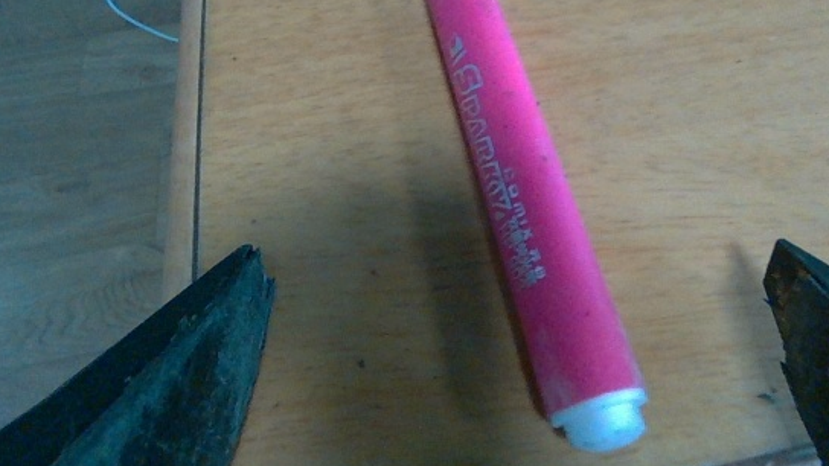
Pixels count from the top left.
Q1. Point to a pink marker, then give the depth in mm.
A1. column 518, row 160, 111 mm

